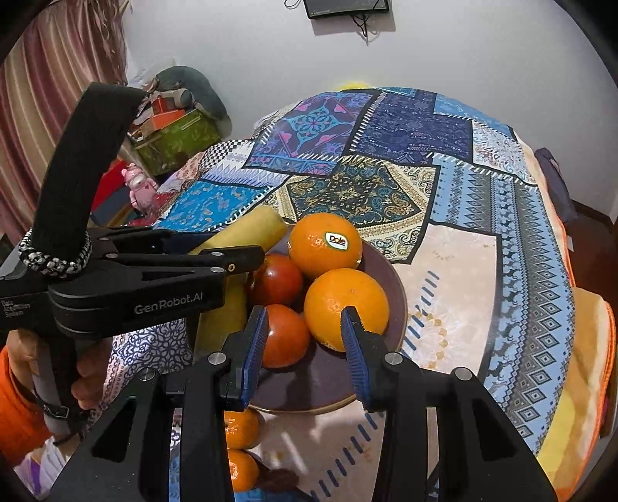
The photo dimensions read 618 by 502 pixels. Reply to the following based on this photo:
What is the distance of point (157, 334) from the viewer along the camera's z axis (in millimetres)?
202

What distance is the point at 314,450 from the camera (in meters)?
0.13

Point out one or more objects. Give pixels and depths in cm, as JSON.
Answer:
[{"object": "stickered orange", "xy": [324, 245], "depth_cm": 19.2}, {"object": "brown plate", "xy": [398, 309], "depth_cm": 18.4}]

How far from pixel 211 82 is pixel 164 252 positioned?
1609mm

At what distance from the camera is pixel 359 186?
32.4cm

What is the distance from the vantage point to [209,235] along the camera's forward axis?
0.18 meters

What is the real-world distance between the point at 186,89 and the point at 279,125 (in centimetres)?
122.0

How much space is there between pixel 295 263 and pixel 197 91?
154.7 cm

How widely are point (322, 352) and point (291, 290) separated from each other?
0.06m

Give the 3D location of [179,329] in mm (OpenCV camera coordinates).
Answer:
(-122, 72, 207)

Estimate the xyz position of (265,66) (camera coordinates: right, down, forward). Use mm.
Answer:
(-210, -1085, 1031)

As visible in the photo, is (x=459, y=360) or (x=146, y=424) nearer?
(x=146, y=424)

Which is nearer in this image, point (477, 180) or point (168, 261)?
point (168, 261)

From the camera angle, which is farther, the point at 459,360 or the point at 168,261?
the point at 459,360

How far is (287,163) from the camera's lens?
0.41 m

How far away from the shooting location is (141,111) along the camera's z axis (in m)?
1.13

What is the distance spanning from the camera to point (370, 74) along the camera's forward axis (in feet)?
3.00

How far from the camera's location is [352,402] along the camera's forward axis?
0.483 feet
